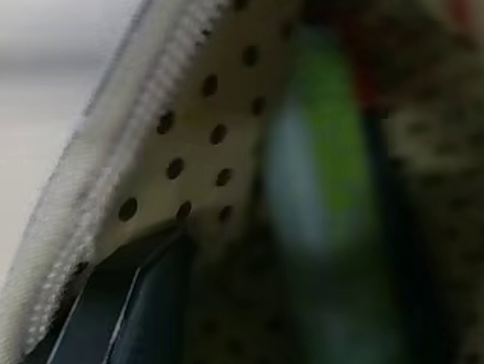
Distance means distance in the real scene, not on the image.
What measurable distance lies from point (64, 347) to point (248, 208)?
5.7 cm

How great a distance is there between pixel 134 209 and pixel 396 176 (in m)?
0.055

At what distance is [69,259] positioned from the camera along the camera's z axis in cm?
7.5

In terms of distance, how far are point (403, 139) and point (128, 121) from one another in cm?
6.1

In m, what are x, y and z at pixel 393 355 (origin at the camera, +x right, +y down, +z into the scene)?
(0.028, 0.032, 0.110)

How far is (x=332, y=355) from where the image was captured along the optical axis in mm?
111

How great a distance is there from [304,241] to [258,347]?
0.025 meters

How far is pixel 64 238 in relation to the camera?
7.5 centimetres

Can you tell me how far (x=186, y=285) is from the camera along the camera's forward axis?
0.095 m

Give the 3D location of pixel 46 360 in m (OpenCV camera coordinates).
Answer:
(-0.021, 0.020, 0.068)

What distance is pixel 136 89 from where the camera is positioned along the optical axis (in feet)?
0.253

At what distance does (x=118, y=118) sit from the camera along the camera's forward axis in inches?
3.06

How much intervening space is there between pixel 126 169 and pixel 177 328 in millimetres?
24

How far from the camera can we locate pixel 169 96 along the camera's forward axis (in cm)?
8.6

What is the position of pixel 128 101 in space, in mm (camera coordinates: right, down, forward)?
(-14, -10, 77)

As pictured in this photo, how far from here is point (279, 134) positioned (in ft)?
0.369

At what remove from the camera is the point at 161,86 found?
0.079m
